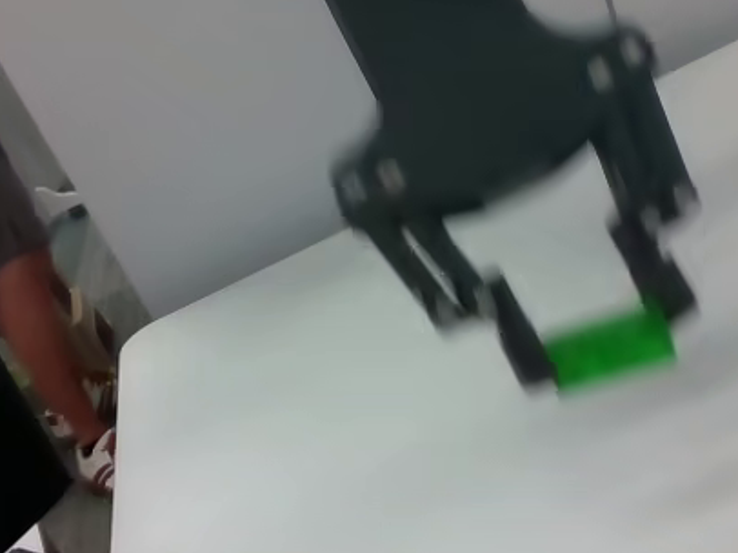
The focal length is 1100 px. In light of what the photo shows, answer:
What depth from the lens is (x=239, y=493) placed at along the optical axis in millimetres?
548

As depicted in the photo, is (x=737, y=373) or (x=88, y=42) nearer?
(x=737, y=373)

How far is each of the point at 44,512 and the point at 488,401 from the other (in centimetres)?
44.9

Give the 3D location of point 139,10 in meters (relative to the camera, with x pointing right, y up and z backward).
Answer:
(-0.148, 0.171, -0.723)

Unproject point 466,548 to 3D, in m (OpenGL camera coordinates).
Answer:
(0.040, -0.112, -0.447)

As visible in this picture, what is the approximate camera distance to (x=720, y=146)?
25.64 inches

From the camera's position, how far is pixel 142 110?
753mm

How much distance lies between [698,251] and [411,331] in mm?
158

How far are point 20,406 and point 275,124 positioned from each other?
0.918ft

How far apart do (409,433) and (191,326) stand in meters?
0.252

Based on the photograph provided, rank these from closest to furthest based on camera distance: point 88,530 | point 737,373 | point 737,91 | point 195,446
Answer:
1. point 737,373
2. point 195,446
3. point 737,91
4. point 88,530

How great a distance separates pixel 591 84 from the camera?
1.167ft

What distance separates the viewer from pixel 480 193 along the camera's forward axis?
36.3 cm

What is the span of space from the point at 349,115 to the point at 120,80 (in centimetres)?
15.6

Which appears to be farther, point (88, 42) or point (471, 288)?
point (88, 42)

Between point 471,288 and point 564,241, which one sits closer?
point 471,288

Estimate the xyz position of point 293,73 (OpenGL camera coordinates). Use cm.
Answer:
(-5.1, 13.7, -75.5)

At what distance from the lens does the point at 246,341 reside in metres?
0.687

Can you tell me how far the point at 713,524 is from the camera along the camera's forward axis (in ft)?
1.330

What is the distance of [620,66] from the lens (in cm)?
35.6

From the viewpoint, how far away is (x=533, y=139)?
35.7 centimetres

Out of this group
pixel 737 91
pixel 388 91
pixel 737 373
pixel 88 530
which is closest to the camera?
pixel 388 91

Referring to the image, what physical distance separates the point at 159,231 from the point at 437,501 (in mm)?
383
